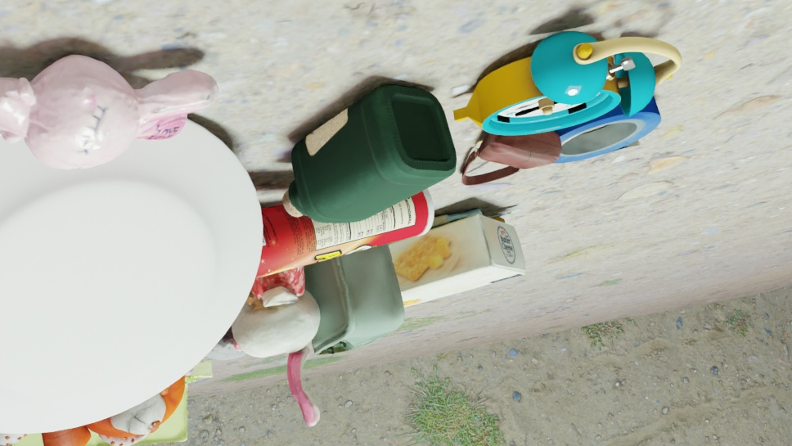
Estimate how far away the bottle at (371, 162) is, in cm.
50.0
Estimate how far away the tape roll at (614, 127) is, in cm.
58.7
